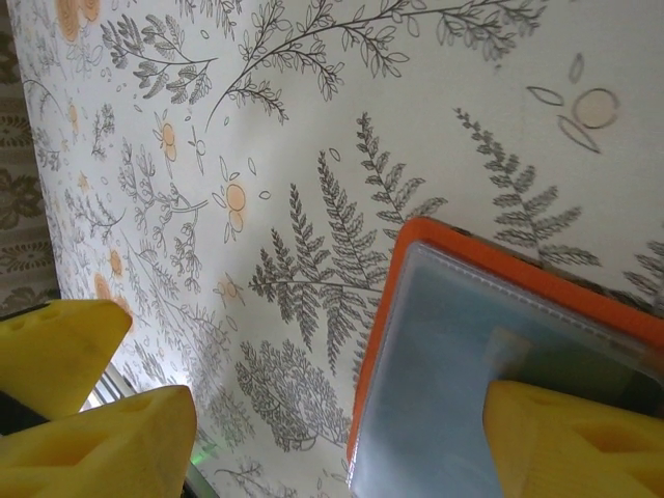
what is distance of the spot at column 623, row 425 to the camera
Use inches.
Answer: 2.7 inches
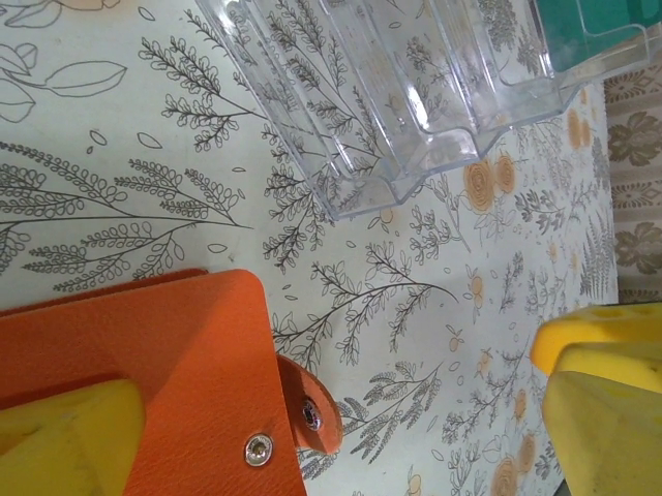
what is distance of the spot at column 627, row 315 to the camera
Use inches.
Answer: 5.5 inches
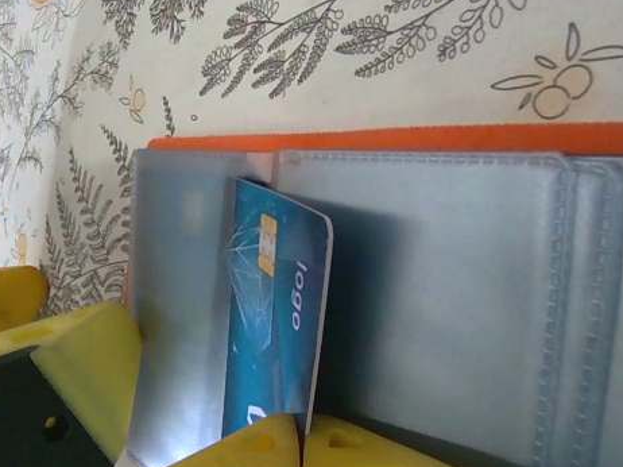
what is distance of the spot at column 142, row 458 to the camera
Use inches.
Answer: 6.2 inches
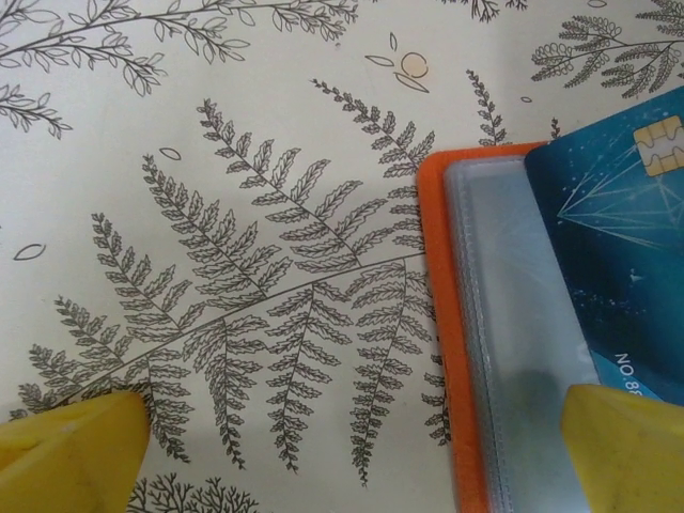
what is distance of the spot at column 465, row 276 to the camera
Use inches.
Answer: 4.1 inches
